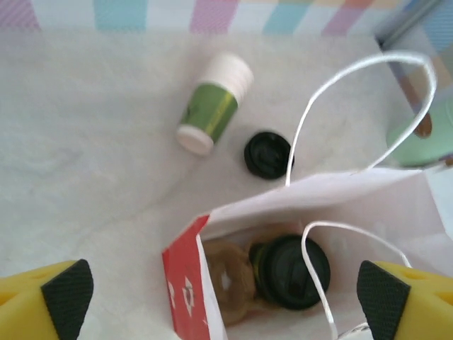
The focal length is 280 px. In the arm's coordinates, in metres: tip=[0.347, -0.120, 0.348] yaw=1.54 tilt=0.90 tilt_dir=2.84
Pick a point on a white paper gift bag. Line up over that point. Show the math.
White paper gift bag: at (333, 199)
Spot straight below the gripper: (145, 285)
Error right in the picture: about 0.184 m
Error up in the picture: about 0.090 m
Picture right, in the arm's axes = (cos(yaw), sin(yaw)) = (cos(1.54), sin(1.54)) = (0.031, 1.000)
Picture up, in the arm's axes = (-sin(yaw), cos(yaw)) = (-1.000, 0.031)
Move = error right * picture right + error up * picture up = 0.184 * (0.031, 1.000) + 0.090 * (-1.000, 0.031) = (-0.084, 0.187) m
New position = tip + move = (0.347, -0.120) + (-0.084, 0.187) = (0.263, 0.067) m
Distance to move = sqrt((-0.084)^2 + 0.187^2) = 0.205 m
Lined up before the move (within 0.02 m)? 0.205 >= 0.02, so no
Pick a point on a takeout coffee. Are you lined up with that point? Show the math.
Takeout coffee: at (290, 270)
Spot straight below the gripper: (145, 285)
Error right in the picture: about 0.153 m
Error up in the picture: about 0.015 m
Picture right, in the arm's axes = (cos(yaw), sin(yaw)) = (cos(1.54), sin(1.54)) = (0.031, 1.000)
Picture up, in the arm's axes = (-sin(yaw), cos(yaw)) = (-1.000, 0.031)
Move = error right * picture right + error up * picture up = 0.153 * (0.031, 1.000) + 0.015 * (-1.000, 0.031) = (-0.010, 0.153) m
New position = tip + move = (0.347, -0.120) + (-0.010, 0.153) = (0.337, 0.033) m
Distance to move = sqrt((-0.010)^2 + 0.153^2) = 0.153 m
Lined up (within 0.02 m)? 0.153 >= 0.02, so no
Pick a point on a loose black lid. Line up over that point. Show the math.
Loose black lid: at (268, 155)
Spot straight below the gripper: (145, 285)
Error right in the picture: about 0.190 m
Error up in the picture: about 0.217 m
Picture right, in the arm's axes = (cos(yaw), sin(yaw)) = (cos(1.54), sin(1.54)) = (0.031, 1.000)
Picture up, in the arm's axes = (-sin(yaw), cos(yaw)) = (-1.000, 0.031)
Move = error right * picture right + error up * picture up = 0.190 * (0.031, 1.000) + 0.217 * (-1.000, 0.031) = (-0.211, 0.197) m
New position = tip + move = (0.347, -0.120) + (-0.211, 0.197) = (0.136, 0.077) m
Distance to move = sqrt((-0.211)^2 + 0.197^2) = 0.289 m
Lined up before the move (within 0.02 m)? 0.289 >= 0.02, so no
